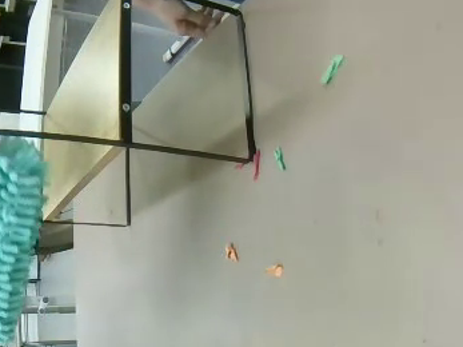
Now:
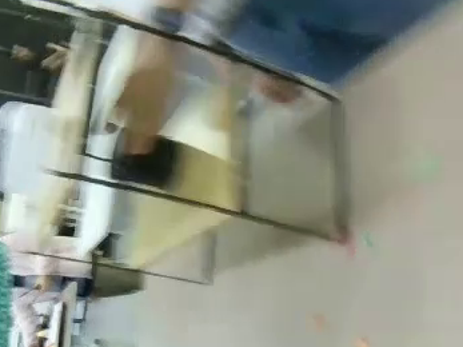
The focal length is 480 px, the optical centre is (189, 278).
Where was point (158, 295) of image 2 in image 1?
[85, 244]
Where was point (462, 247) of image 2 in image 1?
[376, 151]
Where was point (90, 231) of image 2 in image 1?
hidden
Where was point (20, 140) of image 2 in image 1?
out of view
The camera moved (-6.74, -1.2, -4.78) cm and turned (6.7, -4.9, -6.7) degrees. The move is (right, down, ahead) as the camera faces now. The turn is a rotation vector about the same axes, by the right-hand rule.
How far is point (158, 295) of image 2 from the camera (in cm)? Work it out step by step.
Match in image 1: (85, 244)
Lens distortion: small
Without the rotation = (85, 244) rotated by (-6.7, 4.9, 6.7) degrees = (129, 291)
Shift in x = 129 - 158 = -29 px
Pixels from centre = 129 - 189 = -60 px
Depth = (focal length * move right - pixels from centre * move ahead) / shift = (480 * (-6.74) - (-60) * (-4.78)) / (-29) = (-3235.2 - 286.8) / (-29) = -3522 / (-29) = 121.4 cm
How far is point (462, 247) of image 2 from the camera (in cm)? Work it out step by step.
Match in image 1: (376, 151)
Lens distortion: too large to triangulate
Depth: about 41.1 cm
